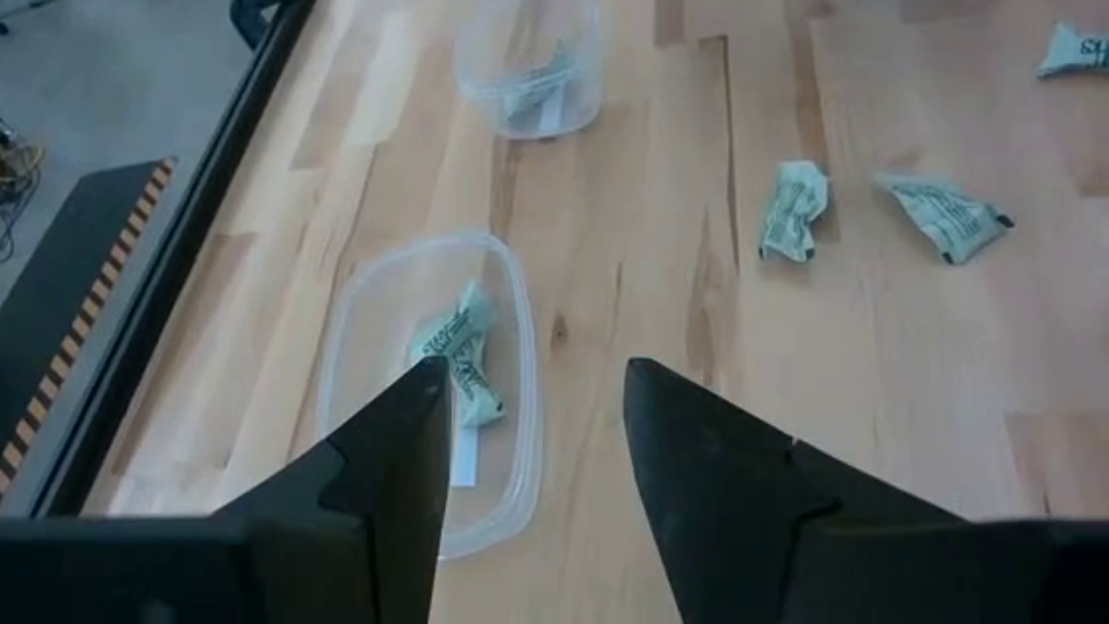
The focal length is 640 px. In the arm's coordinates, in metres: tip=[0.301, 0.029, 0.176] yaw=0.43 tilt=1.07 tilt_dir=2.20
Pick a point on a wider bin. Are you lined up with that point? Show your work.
Wider bin: pixel (377, 357)
Where the gripper would land if lowered straight down: (666, 607)
Gap right in the image ≈ -0.131 m
Gap up in the image ≈ 0.132 m
Image right, in the arm's axes = (cos(yaw), sin(yaw)) = (cos(0.43), sin(0.43)) = (0.909, 0.417)
Image up, in the arm's axes = (-sin(yaw), cos(yaw)) = (-0.417, 0.909)
Move = gap right · image right + gap up · image up = -0.131 · (0.909, 0.417) + 0.132 · (-0.417, 0.909) = (-0.174, 0.065) m
New position = tip + move = (0.301, 0.029) + (-0.174, 0.065) = (0.127, 0.094) m
Distance to move = √((-0.174)² + 0.065²) = 0.186 m
Lined up (within 0.02 m)? 0.186 ≥ 0.02, so no
